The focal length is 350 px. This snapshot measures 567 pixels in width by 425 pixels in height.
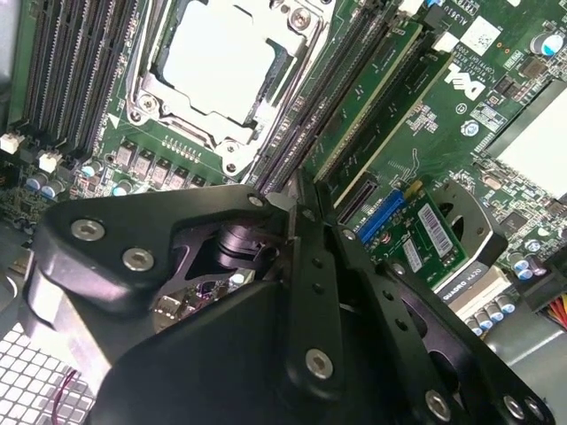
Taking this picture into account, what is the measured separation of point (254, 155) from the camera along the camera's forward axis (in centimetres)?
18.8

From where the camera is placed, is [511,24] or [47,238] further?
[511,24]

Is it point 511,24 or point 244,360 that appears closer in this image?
point 244,360

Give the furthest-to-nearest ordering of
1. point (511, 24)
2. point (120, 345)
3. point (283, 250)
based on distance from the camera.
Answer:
point (511, 24) → point (283, 250) → point (120, 345)

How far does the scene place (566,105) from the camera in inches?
6.11

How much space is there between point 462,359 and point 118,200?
99 millimetres

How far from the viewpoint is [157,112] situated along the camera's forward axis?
176mm

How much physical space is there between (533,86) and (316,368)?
0.171m

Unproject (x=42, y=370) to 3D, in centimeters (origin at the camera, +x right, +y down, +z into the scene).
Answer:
(-23.3, 15.6, 33.7)

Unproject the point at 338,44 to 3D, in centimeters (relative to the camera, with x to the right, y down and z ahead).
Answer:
(2.5, -7.4, 15.7)

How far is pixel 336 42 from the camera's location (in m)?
0.156

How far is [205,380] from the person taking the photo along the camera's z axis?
0.060 m

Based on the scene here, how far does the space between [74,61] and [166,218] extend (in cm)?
13.1

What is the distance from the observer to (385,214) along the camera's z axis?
0.631 feet

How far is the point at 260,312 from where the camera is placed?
8.0 centimetres

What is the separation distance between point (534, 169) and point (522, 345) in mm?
118

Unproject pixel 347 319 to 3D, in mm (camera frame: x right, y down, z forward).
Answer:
(17, 29, 92)

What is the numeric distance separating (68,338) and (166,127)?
0.444 feet

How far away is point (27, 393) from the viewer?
0.328 meters

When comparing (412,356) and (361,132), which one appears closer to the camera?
(412,356)

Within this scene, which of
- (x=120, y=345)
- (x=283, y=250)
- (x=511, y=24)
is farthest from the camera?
(x=511, y=24)

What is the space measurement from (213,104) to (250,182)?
0.048 meters

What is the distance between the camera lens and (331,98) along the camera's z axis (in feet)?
0.554
